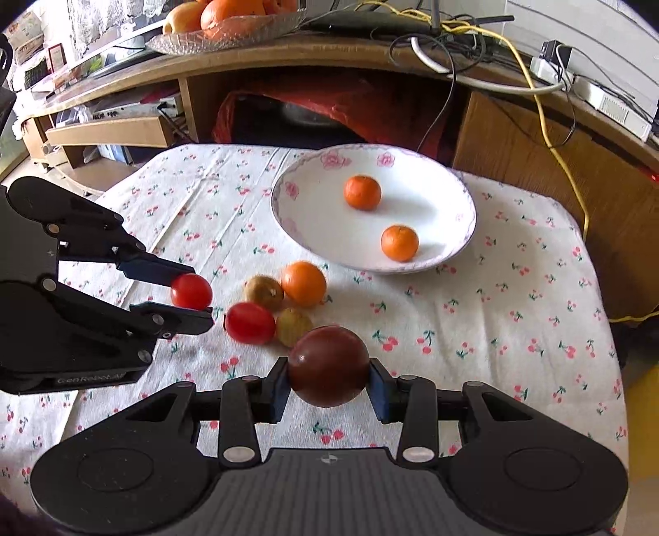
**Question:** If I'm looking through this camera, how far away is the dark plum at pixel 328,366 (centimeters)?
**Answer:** It's 12.2 cm away.

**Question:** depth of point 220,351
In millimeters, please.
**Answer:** Looks like 205 mm.

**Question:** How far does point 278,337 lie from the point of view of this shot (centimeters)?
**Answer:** Estimated at 20.1 cm.

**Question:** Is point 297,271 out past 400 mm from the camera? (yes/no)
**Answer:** no

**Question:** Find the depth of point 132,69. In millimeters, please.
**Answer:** Roughly 387 mm from the viewpoint.

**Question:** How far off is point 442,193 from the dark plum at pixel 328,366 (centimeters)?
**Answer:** roughly 22.9 cm

